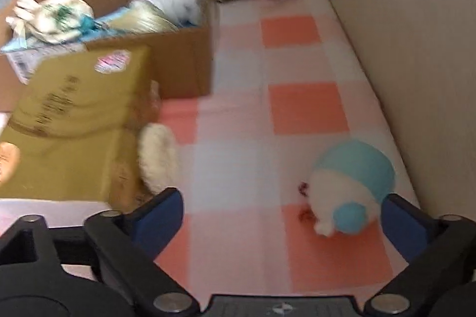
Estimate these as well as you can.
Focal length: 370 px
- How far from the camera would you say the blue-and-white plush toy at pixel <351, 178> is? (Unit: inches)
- 7.1 in
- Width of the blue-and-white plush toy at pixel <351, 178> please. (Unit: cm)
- 4.6 cm
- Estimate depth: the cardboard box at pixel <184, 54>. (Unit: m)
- 0.258 m
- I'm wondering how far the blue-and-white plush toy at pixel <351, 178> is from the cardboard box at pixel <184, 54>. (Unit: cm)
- 15.1 cm
